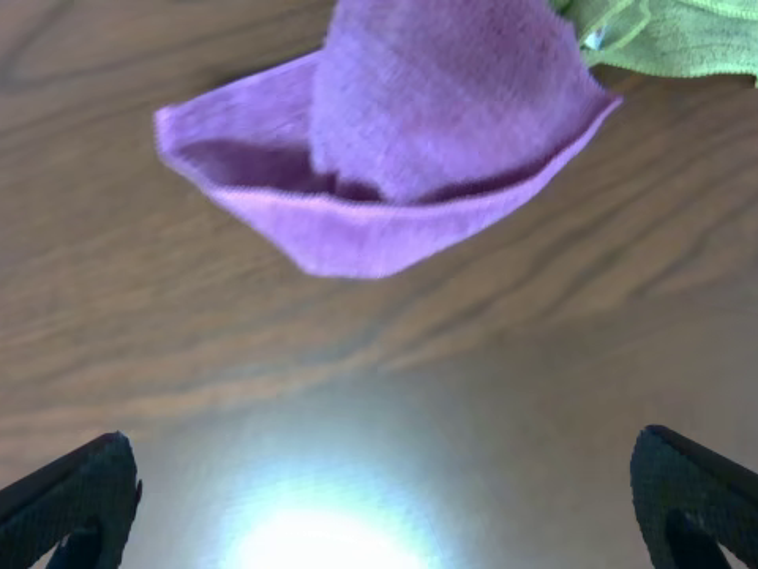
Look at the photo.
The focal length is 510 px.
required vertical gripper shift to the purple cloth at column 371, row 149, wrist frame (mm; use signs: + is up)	+27
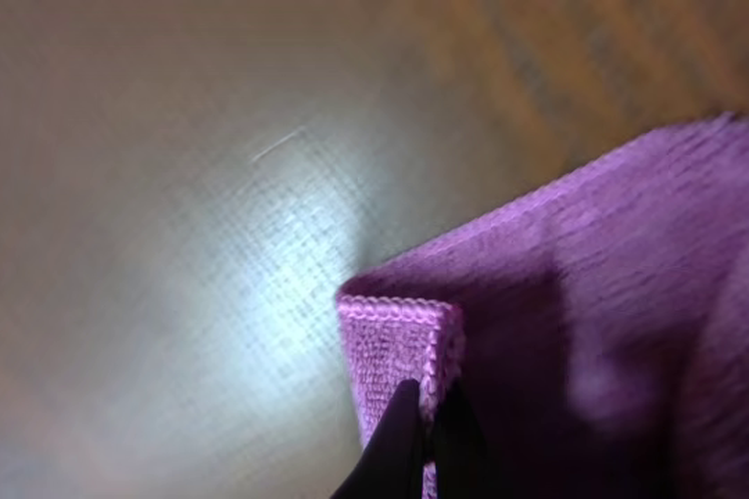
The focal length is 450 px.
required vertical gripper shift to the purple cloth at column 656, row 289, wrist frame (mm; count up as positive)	+19
